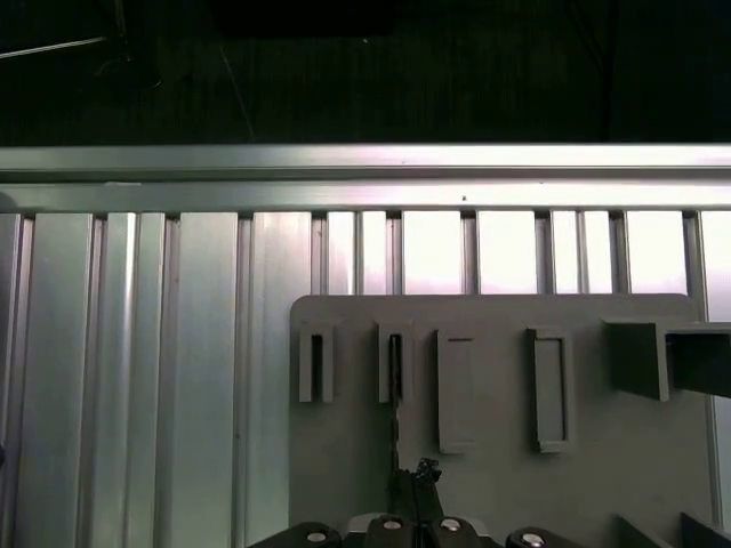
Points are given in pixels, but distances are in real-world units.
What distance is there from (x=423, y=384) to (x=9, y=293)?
217 mm

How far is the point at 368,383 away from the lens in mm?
226

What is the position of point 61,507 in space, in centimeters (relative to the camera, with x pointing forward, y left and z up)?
(22.6, 15.4, -11.6)

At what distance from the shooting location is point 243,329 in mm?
232

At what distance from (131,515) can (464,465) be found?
0.558ft

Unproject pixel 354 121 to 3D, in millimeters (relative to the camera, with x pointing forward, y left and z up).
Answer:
(1042, 25, 363)

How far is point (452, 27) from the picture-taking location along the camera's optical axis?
1060 millimetres

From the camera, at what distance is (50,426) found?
22.7 centimetres

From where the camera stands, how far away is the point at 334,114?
104.3 cm

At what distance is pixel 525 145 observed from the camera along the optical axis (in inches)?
9.45

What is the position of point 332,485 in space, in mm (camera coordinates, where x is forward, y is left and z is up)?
(223, 16, -103)

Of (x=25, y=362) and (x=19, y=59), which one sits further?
(x=19, y=59)

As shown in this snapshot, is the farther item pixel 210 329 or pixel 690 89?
pixel 690 89

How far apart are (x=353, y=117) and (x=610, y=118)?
23.67 inches

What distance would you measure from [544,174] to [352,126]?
86.2cm

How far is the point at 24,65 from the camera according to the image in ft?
3.413

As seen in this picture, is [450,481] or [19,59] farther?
[19,59]

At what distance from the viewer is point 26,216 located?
0.769ft

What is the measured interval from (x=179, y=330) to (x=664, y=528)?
0.262 m

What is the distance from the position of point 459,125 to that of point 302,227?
2.979ft

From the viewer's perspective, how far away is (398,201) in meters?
0.237
